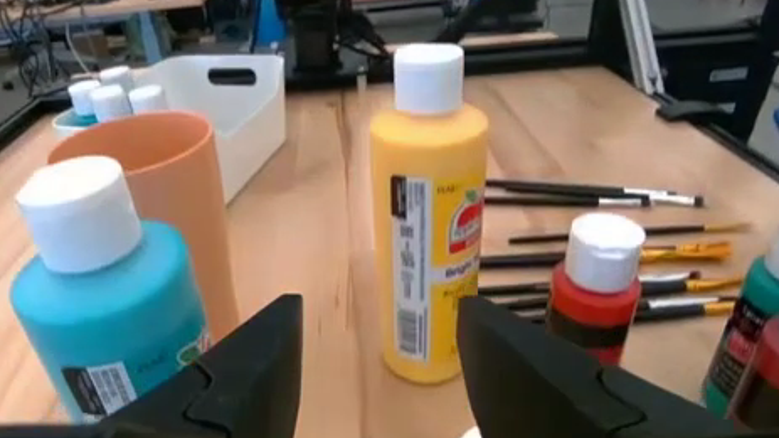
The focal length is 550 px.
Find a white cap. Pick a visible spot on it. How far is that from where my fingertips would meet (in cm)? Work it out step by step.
Where the fingertips would meet: pixel (384, 324), depth ≈ 11.0 cm
White cap: pixel (73, 197), depth ≈ 13.3 cm
Ahead = object depth - fingertip depth = 13.3 - 11.0 = 2.3 cm
Right of the fingertips ≈ -7.4 cm
Down from the fingertips ≈ -2.7 cm
Distance = sqrt(ahead^2 + right^2 + down^2) = sqrt(2.3^2 + (-7.4)^2 + (-2.7)^2) = 8.2 cm
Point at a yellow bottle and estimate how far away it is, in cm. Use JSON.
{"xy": [428, 133], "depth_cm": 21.2}
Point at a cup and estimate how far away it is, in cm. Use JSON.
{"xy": [158, 142], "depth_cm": 28.6}
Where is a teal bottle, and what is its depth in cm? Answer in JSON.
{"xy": [106, 305], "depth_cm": 14.0}
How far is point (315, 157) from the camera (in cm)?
52.7
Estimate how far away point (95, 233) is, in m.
0.139
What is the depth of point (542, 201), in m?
0.419
